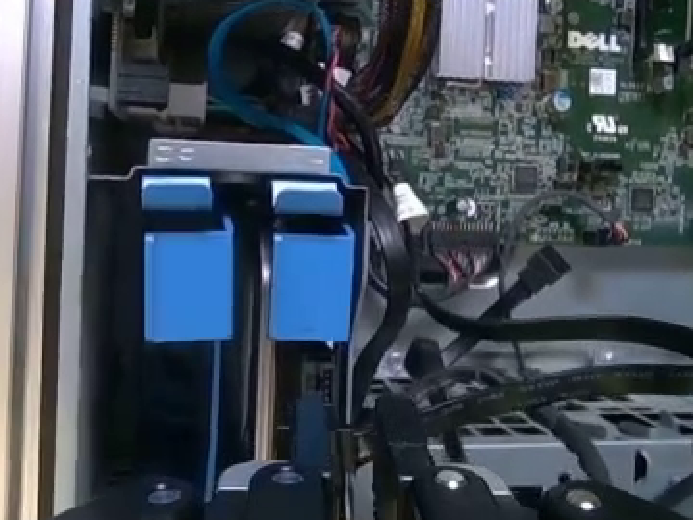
1. How far is the spot at pixel <680, 203> from where the picture was taken? (Unit: millimeters) Roughly is fine.
362mm
2. Which object, the spot at pixel <628, 103> or the seated disk at <193, 284>, has more distance to the camera?
the spot at pixel <628, 103>
3. Which sits further from the lens, the spot at pixel <193, 52> or the spot at pixel <541, 64>?
the spot at pixel <541, 64>
4. whats closer to the camera the spot at pixel <237, 266> or the spot at pixel <628, 470>
the spot at pixel <237, 266>
5. what is distance of the spot at pixel <584, 97> to the camera
(Unit: millimeters) Roughly is fine.
345mm
